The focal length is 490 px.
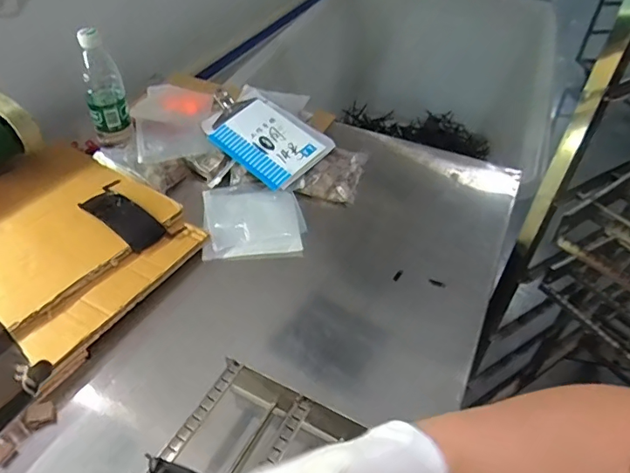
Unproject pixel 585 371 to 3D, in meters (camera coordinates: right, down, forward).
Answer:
(0.814, 0.406, 1.479)

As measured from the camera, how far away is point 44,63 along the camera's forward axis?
1094 millimetres

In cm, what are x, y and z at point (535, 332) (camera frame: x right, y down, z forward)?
(45.1, 19.6, 100.4)

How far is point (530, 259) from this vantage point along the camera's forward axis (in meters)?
0.770

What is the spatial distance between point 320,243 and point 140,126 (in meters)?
0.423

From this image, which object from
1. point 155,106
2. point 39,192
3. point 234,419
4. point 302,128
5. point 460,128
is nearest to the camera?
point 234,419

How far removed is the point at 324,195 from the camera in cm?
84.8

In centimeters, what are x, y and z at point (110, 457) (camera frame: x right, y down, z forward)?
(-22.0, 23.8, 52.8)

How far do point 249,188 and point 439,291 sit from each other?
358mm

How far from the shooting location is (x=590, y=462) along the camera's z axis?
1.013 feet

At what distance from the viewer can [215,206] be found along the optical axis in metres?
0.822

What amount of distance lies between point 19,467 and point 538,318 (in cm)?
87.6

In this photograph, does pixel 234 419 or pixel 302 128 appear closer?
pixel 234 419

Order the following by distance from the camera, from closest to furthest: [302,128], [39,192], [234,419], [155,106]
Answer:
1. [234,419]
2. [39,192]
3. [302,128]
4. [155,106]

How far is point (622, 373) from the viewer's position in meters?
1.354

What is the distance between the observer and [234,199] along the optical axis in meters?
0.830

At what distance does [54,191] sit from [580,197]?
816 mm

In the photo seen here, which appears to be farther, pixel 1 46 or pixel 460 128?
pixel 460 128

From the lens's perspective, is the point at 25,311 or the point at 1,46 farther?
the point at 1,46

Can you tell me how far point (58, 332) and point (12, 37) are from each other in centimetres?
77.4

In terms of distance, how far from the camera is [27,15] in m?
1.046

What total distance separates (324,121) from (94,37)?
471 millimetres

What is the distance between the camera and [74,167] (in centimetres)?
84.5
